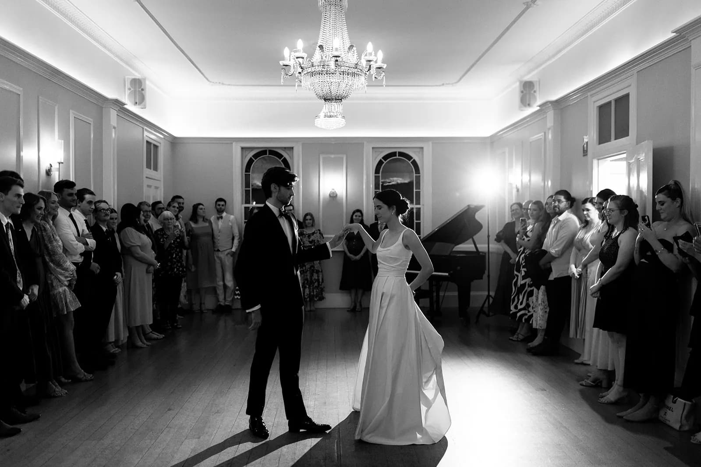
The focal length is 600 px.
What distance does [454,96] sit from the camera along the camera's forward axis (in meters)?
10.5

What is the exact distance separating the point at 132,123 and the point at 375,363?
583 cm

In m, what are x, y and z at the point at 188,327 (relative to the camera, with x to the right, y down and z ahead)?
(-2.23, 1.29, 8.25)

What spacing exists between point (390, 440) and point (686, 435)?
194 centimetres

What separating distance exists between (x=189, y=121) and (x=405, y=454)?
27.3 feet

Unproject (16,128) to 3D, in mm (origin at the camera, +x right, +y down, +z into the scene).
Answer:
(-2876, -901, 5168)

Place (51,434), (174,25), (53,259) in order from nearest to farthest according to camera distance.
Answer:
(51,434)
(53,259)
(174,25)

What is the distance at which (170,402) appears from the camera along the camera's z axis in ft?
15.3

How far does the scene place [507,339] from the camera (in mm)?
7277

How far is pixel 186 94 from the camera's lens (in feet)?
34.0

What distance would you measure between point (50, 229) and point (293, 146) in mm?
6055

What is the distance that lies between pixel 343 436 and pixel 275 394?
1.20 m

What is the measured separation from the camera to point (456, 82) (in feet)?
31.4

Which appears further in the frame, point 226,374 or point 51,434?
point 226,374

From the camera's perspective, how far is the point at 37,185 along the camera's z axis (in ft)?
18.0

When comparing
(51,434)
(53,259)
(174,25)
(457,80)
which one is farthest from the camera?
(457,80)

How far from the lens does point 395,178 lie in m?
10.6

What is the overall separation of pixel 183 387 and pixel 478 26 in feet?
16.1

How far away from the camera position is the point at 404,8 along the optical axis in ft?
20.2

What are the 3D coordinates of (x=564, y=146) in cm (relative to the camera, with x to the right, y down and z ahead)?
(259, -106, 728)

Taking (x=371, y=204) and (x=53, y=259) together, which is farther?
(x=371, y=204)

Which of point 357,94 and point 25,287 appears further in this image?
point 357,94

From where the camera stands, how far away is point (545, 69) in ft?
26.3
